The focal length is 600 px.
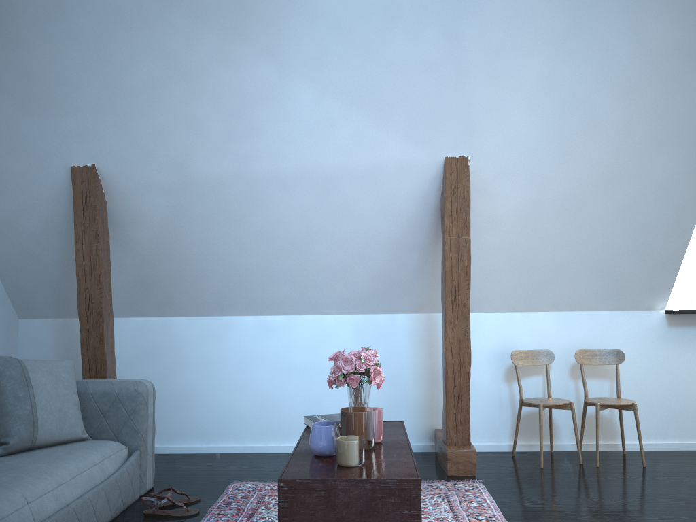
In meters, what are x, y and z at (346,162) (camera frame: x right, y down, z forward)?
(-0.01, -0.58, 3.55)

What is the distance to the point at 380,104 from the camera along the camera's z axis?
11.0ft

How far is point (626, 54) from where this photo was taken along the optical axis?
124 inches

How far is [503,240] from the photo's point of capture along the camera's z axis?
3.86 meters

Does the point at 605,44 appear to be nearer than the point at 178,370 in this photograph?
Yes

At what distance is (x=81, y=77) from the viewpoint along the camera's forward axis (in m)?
3.28

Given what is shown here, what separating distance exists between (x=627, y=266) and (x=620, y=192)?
1.93 ft

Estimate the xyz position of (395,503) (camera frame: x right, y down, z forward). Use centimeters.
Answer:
(14, 72, 178)

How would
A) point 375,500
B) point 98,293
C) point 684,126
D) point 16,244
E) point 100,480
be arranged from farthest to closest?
point 16,244
point 98,293
point 684,126
point 100,480
point 375,500

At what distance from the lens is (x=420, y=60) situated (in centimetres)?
320

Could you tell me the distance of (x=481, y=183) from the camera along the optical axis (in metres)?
3.62

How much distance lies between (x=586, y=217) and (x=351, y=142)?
5.08 ft

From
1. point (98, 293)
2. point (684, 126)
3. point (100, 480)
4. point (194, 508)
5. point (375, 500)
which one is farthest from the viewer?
point (98, 293)

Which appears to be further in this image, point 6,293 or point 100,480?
point 6,293

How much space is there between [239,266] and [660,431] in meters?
3.07

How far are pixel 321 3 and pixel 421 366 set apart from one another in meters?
2.44

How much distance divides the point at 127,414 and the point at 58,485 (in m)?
0.75

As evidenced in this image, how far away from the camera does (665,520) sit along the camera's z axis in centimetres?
276

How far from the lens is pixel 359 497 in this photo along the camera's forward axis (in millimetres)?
1780

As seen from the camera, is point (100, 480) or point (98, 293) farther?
point (98, 293)

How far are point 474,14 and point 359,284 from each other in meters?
1.84

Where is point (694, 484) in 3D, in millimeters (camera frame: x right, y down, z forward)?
(1905, 1230, 3310)

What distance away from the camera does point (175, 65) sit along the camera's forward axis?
3234 millimetres
